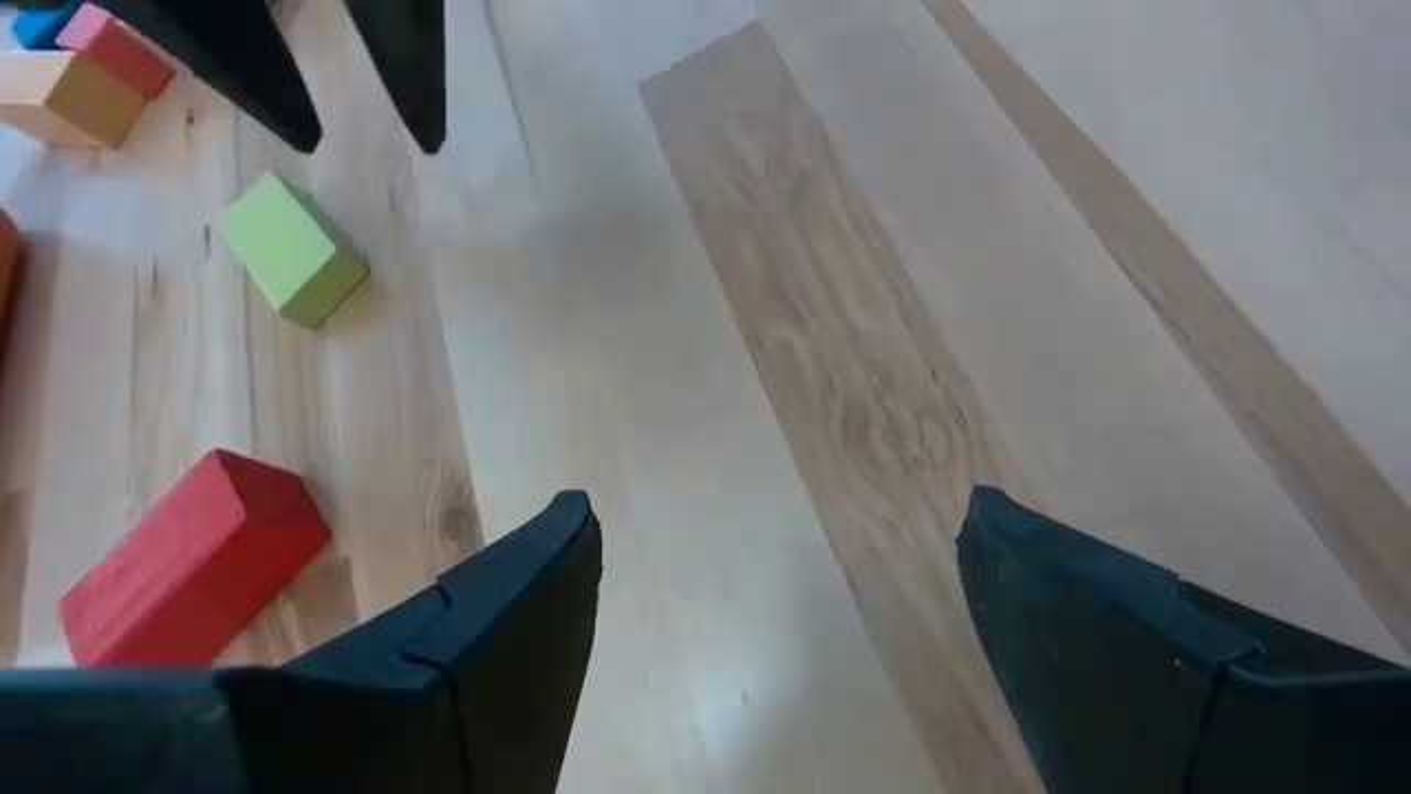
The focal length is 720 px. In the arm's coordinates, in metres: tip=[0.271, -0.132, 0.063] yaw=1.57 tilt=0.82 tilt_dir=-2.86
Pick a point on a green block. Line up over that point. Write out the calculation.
Green block: pixel (289, 250)
Going straight down, the gripper lands at: (838, 598)
Gap right in the image ≈ -0.176 m
Gap up in the image ≈ 0.122 m
Image right, in the arm's axes = (cos(yaw), sin(yaw)) = (cos(1.57), sin(1.57)) = (0.001, 1.000)
Image up, in the arm's axes = (-sin(yaw), cos(yaw)) = (-1.000, 0.001)
Move = gap right × image right + gap up × image up = -0.176 × (0.001, 1.000) + 0.122 × (-1.000, 0.001) = (-0.122, -0.176) m
New position = tip + move = (0.271, -0.132) + (-0.122, -0.176) = (0.149, -0.308) m
Distance to move = √((-0.122)² + (-0.176)²) = 0.214 m
Already lined up (within 0.02 m)? 0.214 ≥ 0.02, so no
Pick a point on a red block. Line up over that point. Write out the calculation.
Red block: pixel (195, 559)
Going straight down, the gripper lands at: (838, 598)
Gap right in the image ≈ -0.166 m
Gap up in the image ≈ 0.013 m
Image right, in the arm's axes = (cos(yaw), sin(yaw)) = (cos(1.57), sin(1.57)) = (0.001, 1.000)
Image up, in the arm's axes = (-sin(yaw), cos(yaw)) = (-1.000, 0.001)
Move = gap right × image right + gap up × image up = -0.166 × (0.001, 1.000) + 0.013 × (-1.000, 0.001) = (-0.013, -0.166) m
New position = tip + move = (0.271, -0.132) + (-0.013, -0.166) = (0.258, -0.298) m
Distance to move = √((-0.013)² + (-0.166)²) = 0.167 m
Already lined up (within 0.02 m)? 0.167 ≥ 0.02, so no
